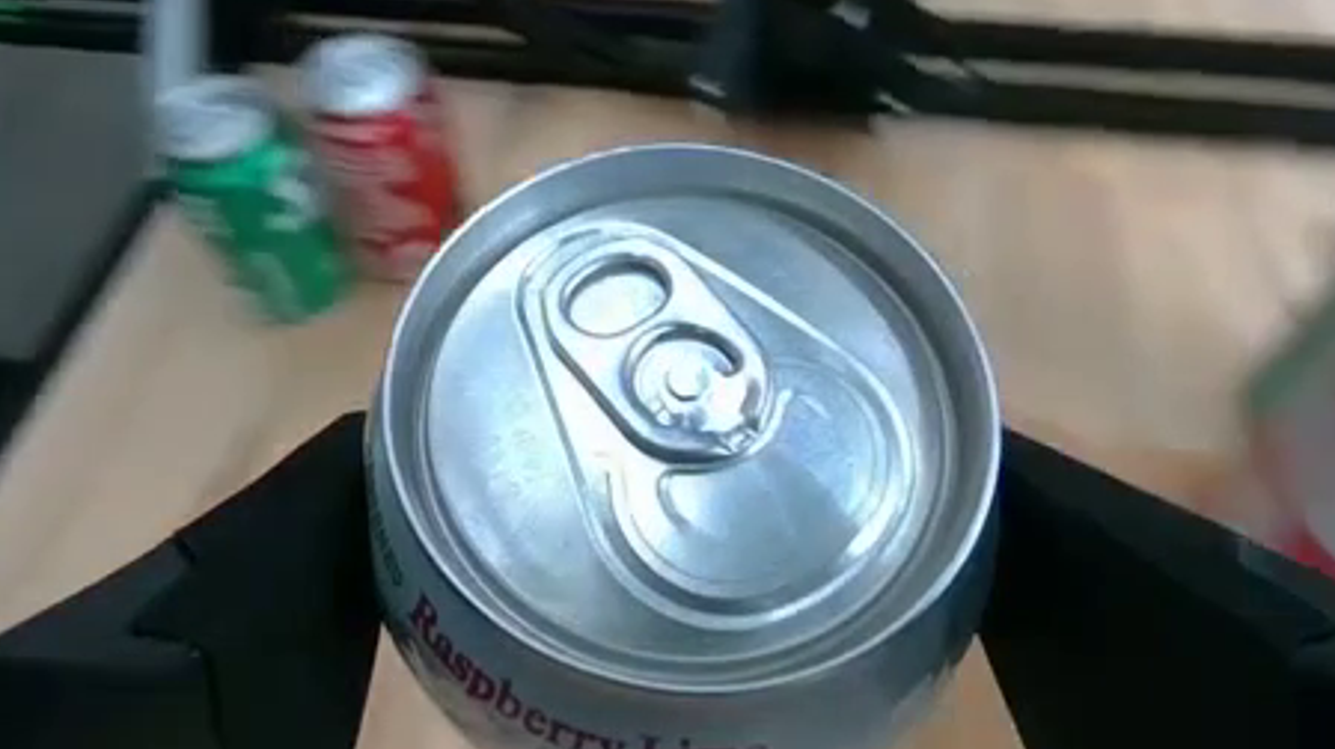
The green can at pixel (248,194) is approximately 0.06 metres in width.
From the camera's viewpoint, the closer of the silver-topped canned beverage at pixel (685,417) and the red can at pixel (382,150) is the silver-topped canned beverage.
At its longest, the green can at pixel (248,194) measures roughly 0.13 metres.
